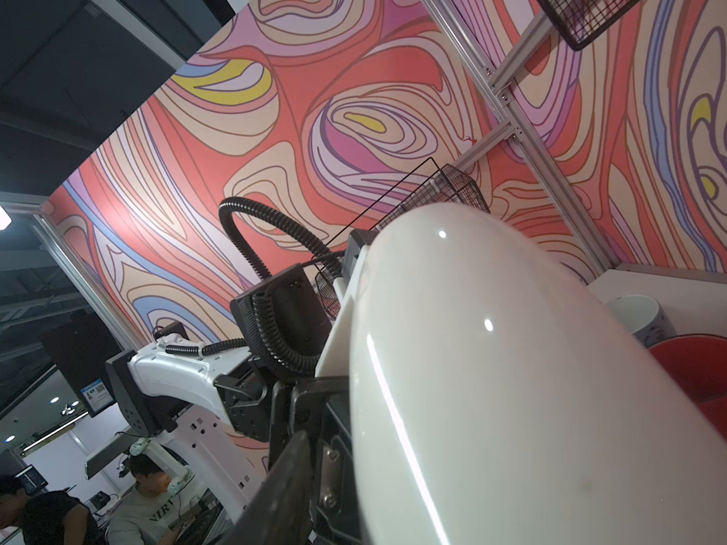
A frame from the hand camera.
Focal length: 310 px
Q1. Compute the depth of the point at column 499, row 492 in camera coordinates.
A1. 5.0 cm

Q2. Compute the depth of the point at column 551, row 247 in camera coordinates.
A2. 71.5 cm

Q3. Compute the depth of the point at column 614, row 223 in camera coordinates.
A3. 62.3 cm

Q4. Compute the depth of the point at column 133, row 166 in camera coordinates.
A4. 74.9 cm

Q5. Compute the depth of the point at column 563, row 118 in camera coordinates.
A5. 58.1 cm

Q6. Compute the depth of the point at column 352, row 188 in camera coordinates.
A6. 72.6 cm

